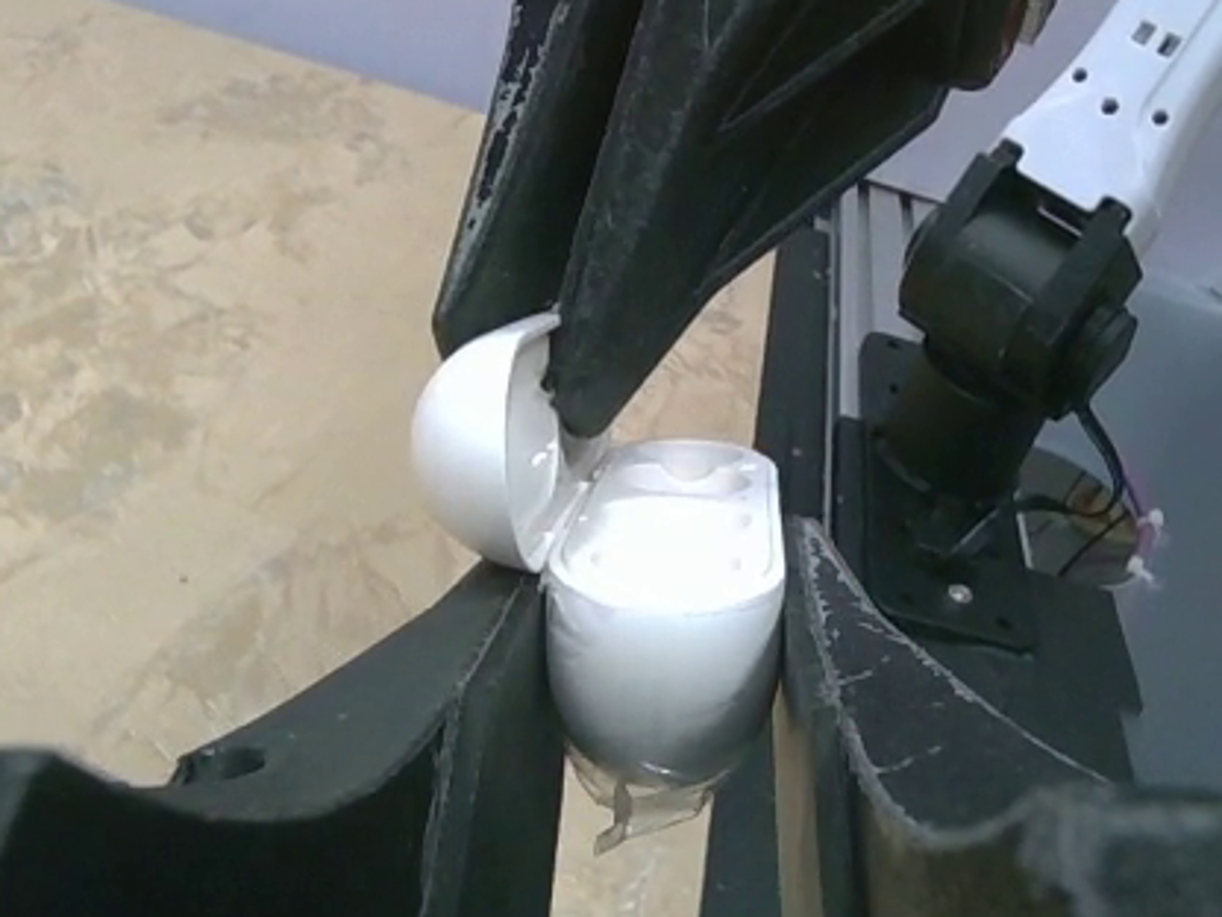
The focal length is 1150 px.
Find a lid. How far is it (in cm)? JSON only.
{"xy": [497, 459], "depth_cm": 11.0}
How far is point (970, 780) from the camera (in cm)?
6.9
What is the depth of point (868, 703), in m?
0.086
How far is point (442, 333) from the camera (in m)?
0.136
